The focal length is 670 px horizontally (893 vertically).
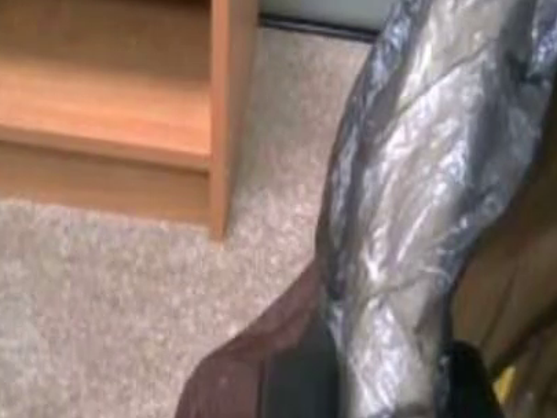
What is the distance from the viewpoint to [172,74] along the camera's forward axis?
65.0 cm

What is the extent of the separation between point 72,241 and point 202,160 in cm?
12.7

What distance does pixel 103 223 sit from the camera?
2.012 feet

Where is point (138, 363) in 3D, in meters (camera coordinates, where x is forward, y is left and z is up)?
(0.517, 0.107, -0.090)

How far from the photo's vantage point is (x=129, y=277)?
57.5 cm

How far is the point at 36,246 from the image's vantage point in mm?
583

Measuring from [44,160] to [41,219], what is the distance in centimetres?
3.9

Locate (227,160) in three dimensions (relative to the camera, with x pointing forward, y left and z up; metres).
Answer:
(0.583, 0.042, 0.029)

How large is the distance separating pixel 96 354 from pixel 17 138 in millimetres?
165

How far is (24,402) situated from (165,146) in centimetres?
19.6

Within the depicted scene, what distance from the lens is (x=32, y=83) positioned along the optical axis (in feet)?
2.040

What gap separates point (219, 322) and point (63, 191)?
0.174m

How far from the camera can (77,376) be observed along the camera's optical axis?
0.504m

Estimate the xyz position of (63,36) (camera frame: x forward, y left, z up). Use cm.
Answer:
(67.1, 20.4, 12.1)

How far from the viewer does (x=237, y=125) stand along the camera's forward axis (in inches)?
25.05

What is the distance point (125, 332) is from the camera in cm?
53.7

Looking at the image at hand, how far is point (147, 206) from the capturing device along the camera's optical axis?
24.23 inches

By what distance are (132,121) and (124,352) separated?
0.160m
